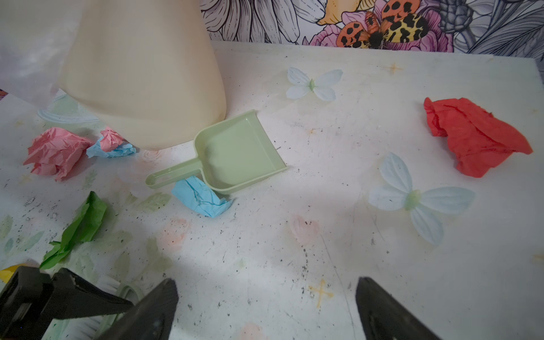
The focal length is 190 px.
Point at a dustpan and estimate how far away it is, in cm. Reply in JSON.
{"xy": [238, 153], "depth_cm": 30.5}
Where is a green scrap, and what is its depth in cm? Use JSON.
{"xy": [80, 227], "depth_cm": 27.5}
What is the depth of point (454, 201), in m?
0.229
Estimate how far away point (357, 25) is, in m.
0.368
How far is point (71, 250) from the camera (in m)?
0.271
